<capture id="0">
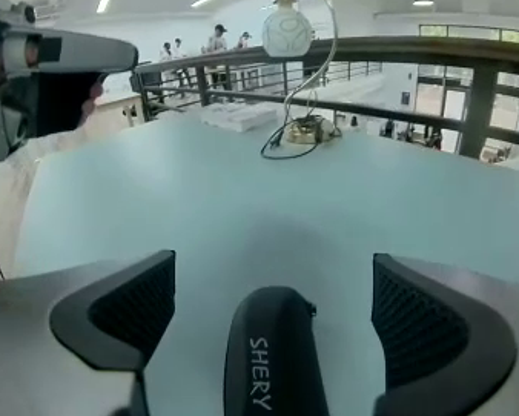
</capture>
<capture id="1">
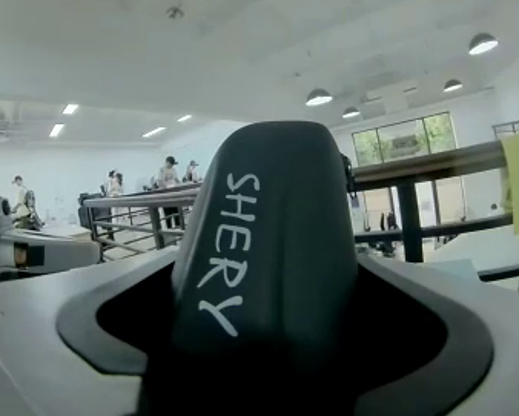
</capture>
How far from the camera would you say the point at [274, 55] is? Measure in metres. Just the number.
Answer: 3.851
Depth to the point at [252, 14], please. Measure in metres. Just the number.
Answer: 2.713
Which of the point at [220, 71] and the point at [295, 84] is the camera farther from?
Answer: point at [295, 84]
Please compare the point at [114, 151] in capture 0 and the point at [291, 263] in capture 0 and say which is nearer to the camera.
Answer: point at [291, 263] in capture 0
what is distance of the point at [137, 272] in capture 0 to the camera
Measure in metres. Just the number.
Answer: 0.073
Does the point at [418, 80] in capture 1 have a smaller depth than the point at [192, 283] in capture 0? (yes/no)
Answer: no
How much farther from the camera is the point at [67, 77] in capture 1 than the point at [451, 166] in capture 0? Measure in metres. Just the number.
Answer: 1.637
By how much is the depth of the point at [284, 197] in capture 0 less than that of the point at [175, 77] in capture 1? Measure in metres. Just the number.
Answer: 2.713
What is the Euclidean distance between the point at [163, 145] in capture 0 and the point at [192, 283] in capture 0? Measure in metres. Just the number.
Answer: 0.503
